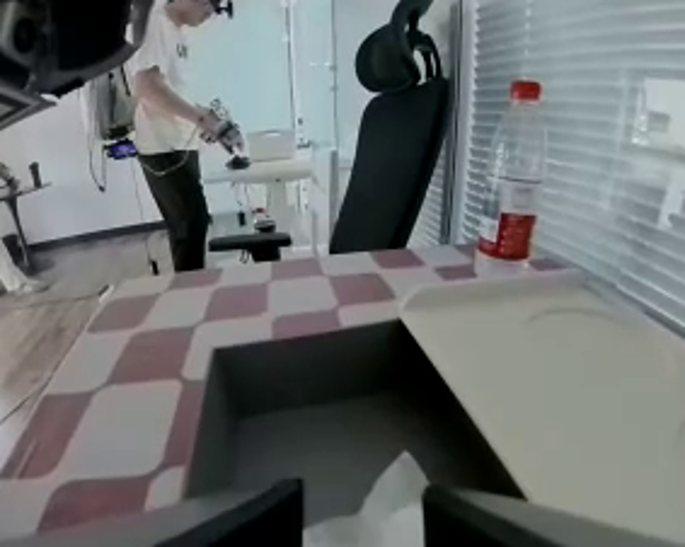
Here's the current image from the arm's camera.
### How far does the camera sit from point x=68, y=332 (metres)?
Approximately 1.894 metres

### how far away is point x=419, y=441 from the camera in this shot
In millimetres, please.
Approximately 197 millimetres

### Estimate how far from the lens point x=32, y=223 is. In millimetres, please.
Approximately 3411 millimetres

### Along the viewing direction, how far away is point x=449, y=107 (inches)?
Approximately 22.4 inches

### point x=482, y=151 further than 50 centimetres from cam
Yes

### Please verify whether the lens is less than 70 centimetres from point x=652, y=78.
Yes

